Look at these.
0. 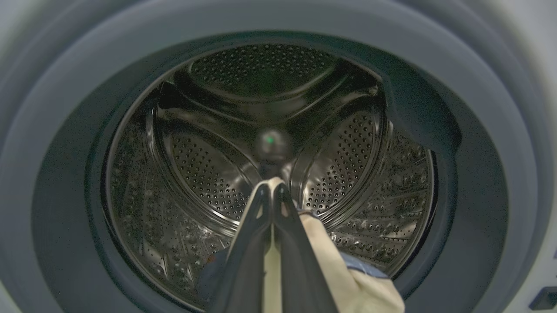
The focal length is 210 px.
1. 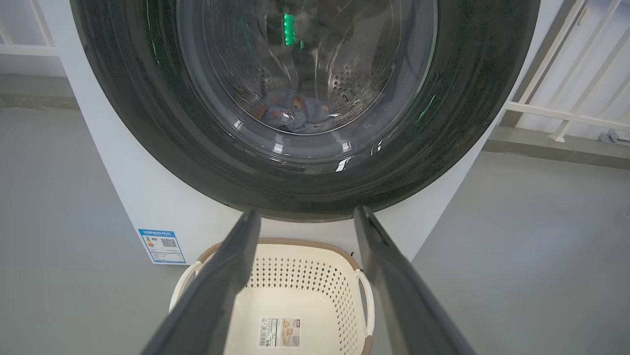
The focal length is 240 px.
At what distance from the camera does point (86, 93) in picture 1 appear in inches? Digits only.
11.8

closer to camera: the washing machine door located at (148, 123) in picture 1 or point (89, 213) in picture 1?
washing machine door located at (148, 123) in picture 1

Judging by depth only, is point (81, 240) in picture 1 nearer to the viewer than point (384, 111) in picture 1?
no

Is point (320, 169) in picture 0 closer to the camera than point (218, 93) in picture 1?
no

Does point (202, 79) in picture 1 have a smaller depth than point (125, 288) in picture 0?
no

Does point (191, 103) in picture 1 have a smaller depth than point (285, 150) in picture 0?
yes

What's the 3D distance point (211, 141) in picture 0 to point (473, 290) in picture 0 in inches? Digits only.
16.0

